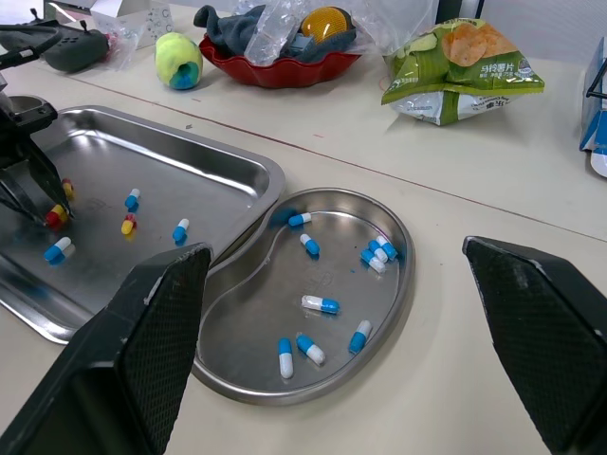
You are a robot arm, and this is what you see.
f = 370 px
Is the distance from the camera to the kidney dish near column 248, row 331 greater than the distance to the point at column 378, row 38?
no

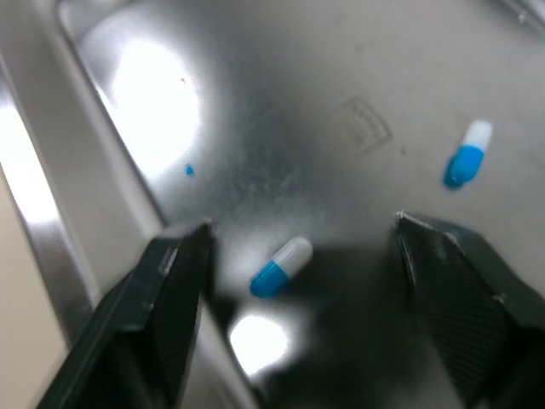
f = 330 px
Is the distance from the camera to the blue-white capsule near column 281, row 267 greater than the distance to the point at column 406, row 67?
no

